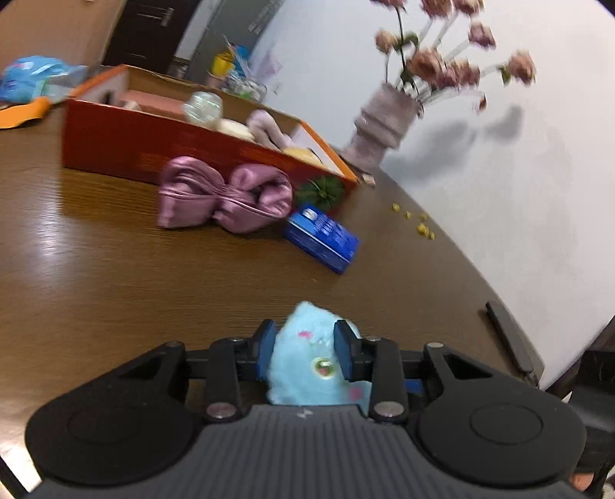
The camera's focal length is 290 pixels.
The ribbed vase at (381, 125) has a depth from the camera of 62.9 centimeters.
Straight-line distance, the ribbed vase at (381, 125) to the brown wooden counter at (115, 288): 65.8 centimeters.
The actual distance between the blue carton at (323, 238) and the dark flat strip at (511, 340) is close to 38.7 centimeters.
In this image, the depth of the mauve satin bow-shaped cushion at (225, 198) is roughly 23.8 centimeters.
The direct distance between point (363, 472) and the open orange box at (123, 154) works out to 27.7 centimeters.
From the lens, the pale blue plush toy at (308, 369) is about 13.6 centimeters away.
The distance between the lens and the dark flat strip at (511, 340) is 38.5 centimeters.
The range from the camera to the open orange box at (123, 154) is 21.0 centimeters.
